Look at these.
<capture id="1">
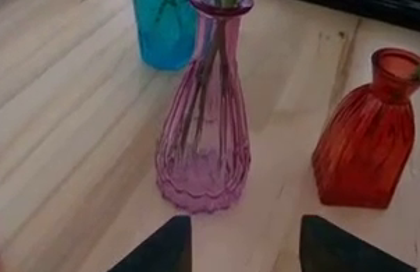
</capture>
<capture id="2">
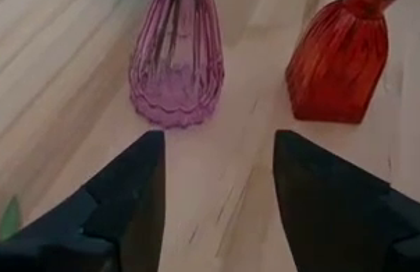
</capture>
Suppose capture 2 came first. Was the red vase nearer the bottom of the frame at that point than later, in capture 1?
no

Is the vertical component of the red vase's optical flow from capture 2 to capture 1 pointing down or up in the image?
down

